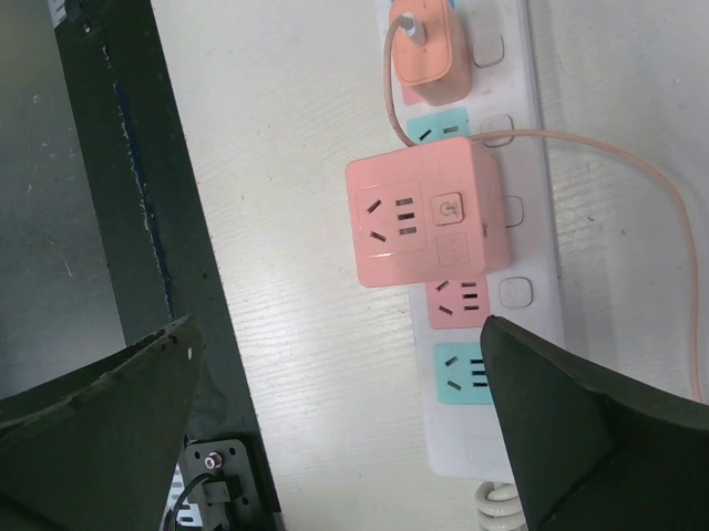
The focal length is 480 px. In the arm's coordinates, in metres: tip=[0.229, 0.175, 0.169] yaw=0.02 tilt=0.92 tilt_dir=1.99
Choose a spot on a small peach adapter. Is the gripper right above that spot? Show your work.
Small peach adapter: pixel (423, 188)
Going straight down, the gripper lands at: (450, 290)
Offset right in the image ~ 0.004 m
Offset up in the image ~ 0.048 m
Image right, in the arm's axes = (cos(yaw), sin(yaw)) = (cos(0.02), sin(0.02)) = (1.000, 0.020)
Image up, in the arm's axes = (-sin(yaw), cos(yaw)) = (-0.020, 1.000)
Move = offset right * image right + offset up * image up = 0.004 * (1.000, 0.020) + 0.048 * (-0.020, 1.000) = (0.003, 0.048) m
Target = tip + move = (0.229, 0.175) + (0.003, 0.048) = (0.232, 0.223) m
Distance to move = sqrt(0.003**2 + 0.048**2) = 0.048 m
Lined up (within 0.02 m)? 0.048 >= 0.02, so no
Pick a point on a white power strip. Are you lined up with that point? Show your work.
White power strip: pixel (501, 104)
Going straight down, the gripper lands at: (450, 290)
Offset right in the image ~ 0.026 m
Offset up in the image ~ 0.095 m
Image right, in the arm's axes = (cos(yaw), sin(yaw)) = (cos(0.02), sin(0.02)) = (1.000, 0.020)
Image up, in the arm's axes = (-sin(yaw), cos(yaw)) = (-0.020, 1.000)
Move = offset right * image right + offset up * image up = 0.026 * (1.000, 0.020) + 0.095 * (-0.020, 1.000) = (0.024, 0.096) m
Target = tip + move = (0.229, 0.175) + (0.024, 0.096) = (0.253, 0.271) m
Distance to move = sqrt(0.024**2 + 0.096**2) = 0.099 m
Lined up (within 0.02 m)? 0.099 >= 0.02, so no
